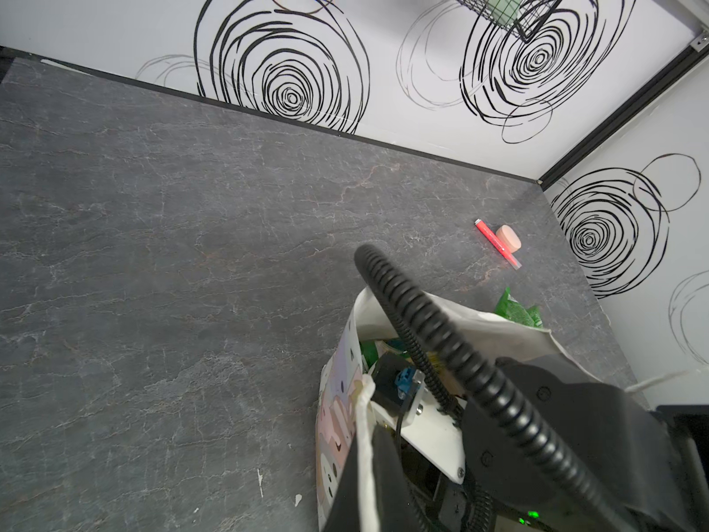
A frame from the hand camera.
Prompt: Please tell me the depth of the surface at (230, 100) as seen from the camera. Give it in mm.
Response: 583 mm

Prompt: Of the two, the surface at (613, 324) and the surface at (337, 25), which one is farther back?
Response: The surface at (613, 324)

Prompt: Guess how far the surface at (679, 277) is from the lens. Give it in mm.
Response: 596 mm

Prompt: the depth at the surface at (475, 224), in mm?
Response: 648 mm

